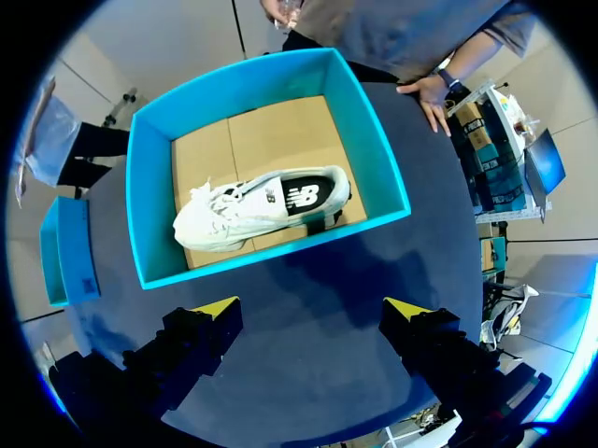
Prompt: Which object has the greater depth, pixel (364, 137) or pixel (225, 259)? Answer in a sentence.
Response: Of the two, pixel (364, 137) and pixel (225, 259), the farther is pixel (225, 259).

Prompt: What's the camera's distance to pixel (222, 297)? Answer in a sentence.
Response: The depth of pixel (222, 297) is 33.0 centimeters.

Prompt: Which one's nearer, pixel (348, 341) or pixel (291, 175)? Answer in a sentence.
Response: Between pixel (348, 341) and pixel (291, 175), the one closer to the camera is pixel (291, 175).

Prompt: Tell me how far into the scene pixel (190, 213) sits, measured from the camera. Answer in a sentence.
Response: From the lens, pixel (190, 213) is about 25.5 centimeters away.

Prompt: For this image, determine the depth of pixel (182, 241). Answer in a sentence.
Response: The camera sees pixel (182, 241) at a depth of 26.9 centimeters.

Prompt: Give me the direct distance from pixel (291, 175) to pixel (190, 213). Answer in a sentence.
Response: The straight-line distance between pixel (291, 175) and pixel (190, 213) is 16.3 centimeters.

